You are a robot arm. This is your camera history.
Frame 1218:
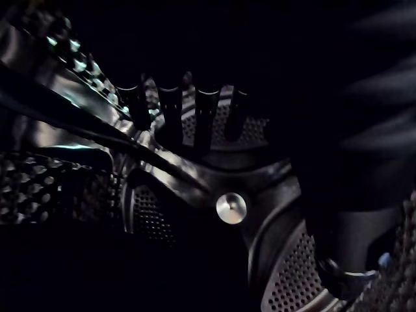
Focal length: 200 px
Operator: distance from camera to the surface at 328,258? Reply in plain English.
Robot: Looking through the camera, the surface at 328,258 is about 0.070 m away.
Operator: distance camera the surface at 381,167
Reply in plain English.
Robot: The camera sees the surface at 381,167 at a depth of 0.047 m.
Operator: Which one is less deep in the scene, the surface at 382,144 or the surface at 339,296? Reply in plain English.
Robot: Of the surface at 382,144 and the surface at 339,296, the camera is closer to the surface at 382,144.
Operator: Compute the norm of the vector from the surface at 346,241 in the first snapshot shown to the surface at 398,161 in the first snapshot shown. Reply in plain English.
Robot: The segment joining the surface at 346,241 in the first snapshot shown and the surface at 398,161 in the first snapshot shown has a length of 0.030 m.
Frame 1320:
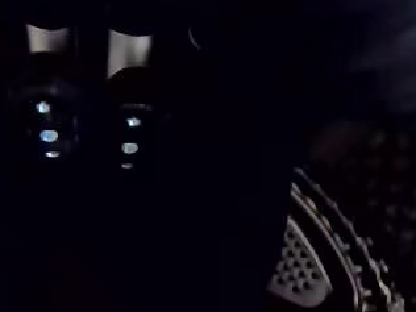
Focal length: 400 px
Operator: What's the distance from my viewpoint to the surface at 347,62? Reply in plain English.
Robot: The camera's distance to the surface at 347,62 comes out to 0.078 m.
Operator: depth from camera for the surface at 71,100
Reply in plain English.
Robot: Looking through the camera, the surface at 71,100 is about 0.078 m away.
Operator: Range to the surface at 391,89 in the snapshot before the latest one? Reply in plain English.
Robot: The image puts the surface at 391,89 in the snapshot before the latest one at a depth of 0.049 m.
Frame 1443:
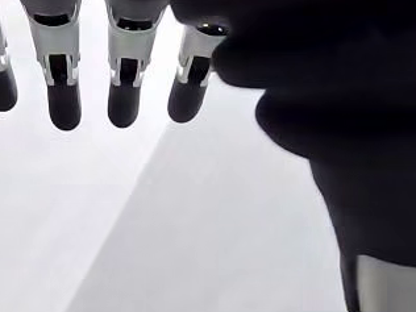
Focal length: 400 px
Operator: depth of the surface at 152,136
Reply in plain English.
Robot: The z-distance from the camera to the surface at 152,136 is 1.428 m.
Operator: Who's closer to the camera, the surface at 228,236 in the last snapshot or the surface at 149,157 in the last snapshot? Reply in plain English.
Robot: Of the two, the surface at 228,236 in the last snapshot and the surface at 149,157 in the last snapshot, the one nearest the camera is the surface at 228,236 in the last snapshot.
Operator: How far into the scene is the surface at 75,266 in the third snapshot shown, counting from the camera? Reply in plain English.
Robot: The z-distance from the camera to the surface at 75,266 in the third snapshot shown is 1.309 m.
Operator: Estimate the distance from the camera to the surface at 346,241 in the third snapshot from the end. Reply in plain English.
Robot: The camera's distance to the surface at 346,241 in the third snapshot from the end comes out to 0.063 m.
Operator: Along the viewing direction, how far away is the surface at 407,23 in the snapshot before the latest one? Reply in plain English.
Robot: Along the camera's viewing axis, the surface at 407,23 in the snapshot before the latest one is 0.080 m out.
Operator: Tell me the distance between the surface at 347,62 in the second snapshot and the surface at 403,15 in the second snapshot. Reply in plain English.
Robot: From the surface at 347,62 in the second snapshot to the surface at 403,15 in the second snapshot it is 0.063 m.
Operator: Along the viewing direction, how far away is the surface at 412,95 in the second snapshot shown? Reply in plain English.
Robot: Looking through the camera, the surface at 412,95 in the second snapshot shown is about 0.085 m away.
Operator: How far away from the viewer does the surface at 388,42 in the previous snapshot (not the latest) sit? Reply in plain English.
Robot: Looking through the camera, the surface at 388,42 in the previous snapshot (not the latest) is about 0.079 m away.
